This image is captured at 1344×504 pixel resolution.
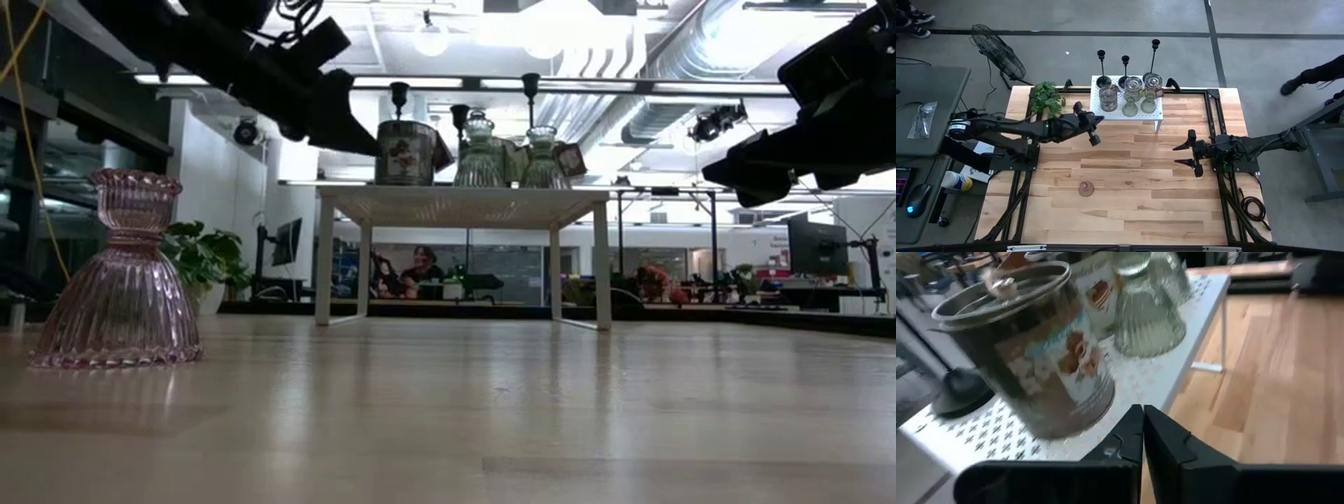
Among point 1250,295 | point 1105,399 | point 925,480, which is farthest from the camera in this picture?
point 925,480

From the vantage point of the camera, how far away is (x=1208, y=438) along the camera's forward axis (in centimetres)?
30.8

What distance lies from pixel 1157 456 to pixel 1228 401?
0.306 m

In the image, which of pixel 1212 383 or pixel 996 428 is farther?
pixel 1212 383

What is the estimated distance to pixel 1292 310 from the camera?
0.475m

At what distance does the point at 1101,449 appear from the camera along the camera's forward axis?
6.5cm

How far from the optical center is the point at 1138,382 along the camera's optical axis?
0.615 ft

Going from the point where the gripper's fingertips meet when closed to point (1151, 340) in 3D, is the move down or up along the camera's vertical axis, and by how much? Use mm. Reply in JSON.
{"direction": "up", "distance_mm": 53}

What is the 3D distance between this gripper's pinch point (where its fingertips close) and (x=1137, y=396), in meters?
0.069

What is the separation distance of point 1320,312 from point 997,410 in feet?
1.912

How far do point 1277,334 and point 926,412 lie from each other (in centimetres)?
55.2

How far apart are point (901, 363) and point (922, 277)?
8.174ft

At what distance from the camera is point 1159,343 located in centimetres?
19.7

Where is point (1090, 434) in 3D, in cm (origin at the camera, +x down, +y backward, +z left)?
(3.9, -16.4, 2.2)

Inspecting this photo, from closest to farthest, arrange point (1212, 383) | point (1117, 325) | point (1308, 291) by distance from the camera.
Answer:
point (1117, 325) < point (1212, 383) < point (1308, 291)

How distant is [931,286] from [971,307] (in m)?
5.100

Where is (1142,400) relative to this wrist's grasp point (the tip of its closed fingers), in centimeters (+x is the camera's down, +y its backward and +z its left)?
(-0.3, -6.4, -0.6)

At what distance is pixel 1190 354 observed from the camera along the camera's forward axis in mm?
198

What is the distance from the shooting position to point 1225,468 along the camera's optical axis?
1.51 inches

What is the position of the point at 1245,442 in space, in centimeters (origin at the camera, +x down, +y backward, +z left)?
(8.1, -29.1, -15.9)

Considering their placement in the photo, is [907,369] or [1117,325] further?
[907,369]

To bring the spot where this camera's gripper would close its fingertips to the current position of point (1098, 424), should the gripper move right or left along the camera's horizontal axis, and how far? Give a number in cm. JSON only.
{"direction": "left", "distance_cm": 2.7}

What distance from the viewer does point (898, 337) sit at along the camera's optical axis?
82.46 inches

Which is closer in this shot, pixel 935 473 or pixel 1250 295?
pixel 1250 295

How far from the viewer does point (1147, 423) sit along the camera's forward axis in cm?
9.1

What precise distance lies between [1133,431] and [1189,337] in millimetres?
156

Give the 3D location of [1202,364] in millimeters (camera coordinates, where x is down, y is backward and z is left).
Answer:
(-29, -423, -152)
